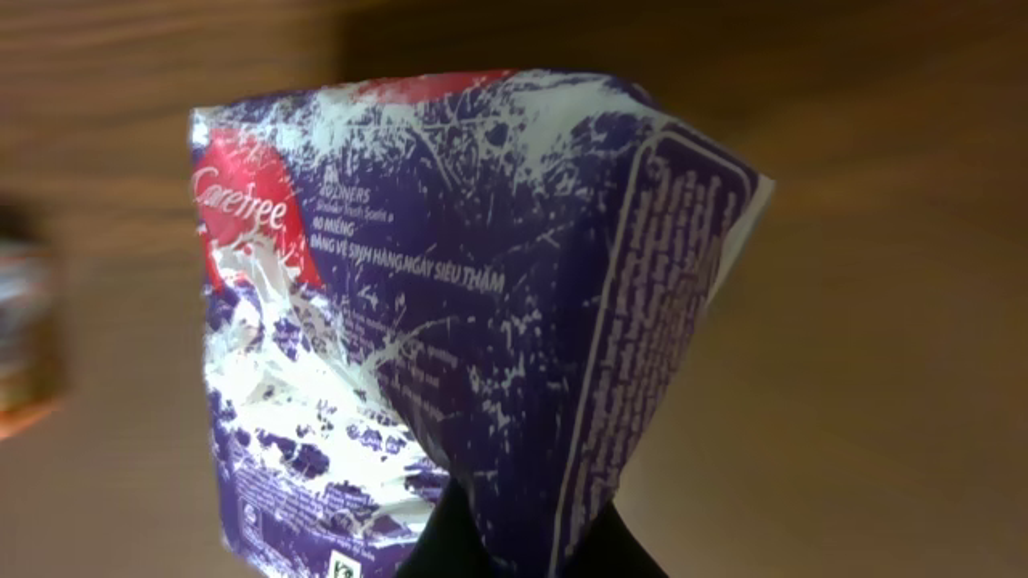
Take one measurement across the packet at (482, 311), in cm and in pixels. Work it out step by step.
True span ≈ 6.2 cm
Endpoints: (481, 73), (484, 543)
Span in the image = √((484 - 481)² + (543 - 73)²) = 470 px
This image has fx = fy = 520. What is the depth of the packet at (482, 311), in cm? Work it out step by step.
Depth = focal length · true span / span in the image = 520 · 6.2 / 470 = 6.9 cm
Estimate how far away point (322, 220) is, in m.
0.096
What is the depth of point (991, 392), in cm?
18.8
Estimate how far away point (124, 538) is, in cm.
23.4
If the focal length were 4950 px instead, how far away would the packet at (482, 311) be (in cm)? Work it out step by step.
Depth = focal length · true span / span in the image = 4950 · 6.2 / 470 = 65.3 cm
